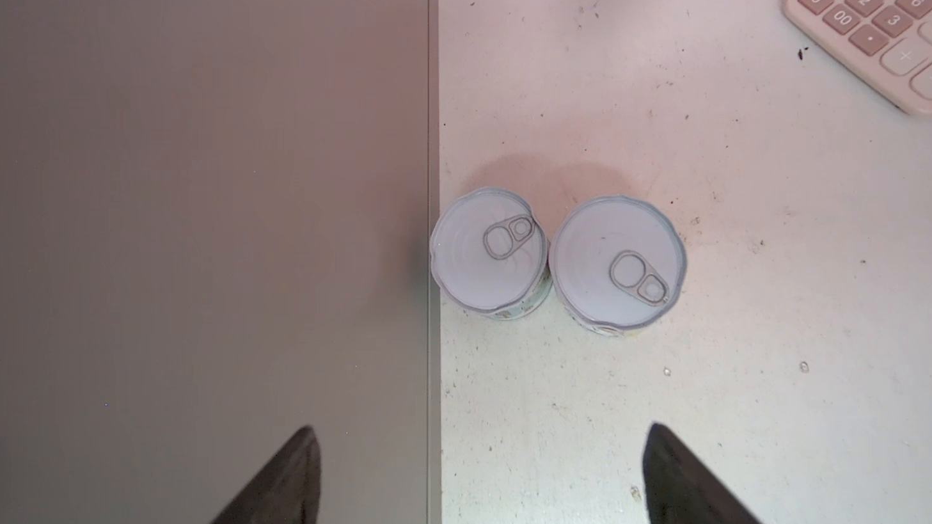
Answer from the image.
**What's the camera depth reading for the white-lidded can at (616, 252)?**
roughly 24.9 cm

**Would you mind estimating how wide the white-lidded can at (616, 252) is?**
roughly 7.5 cm

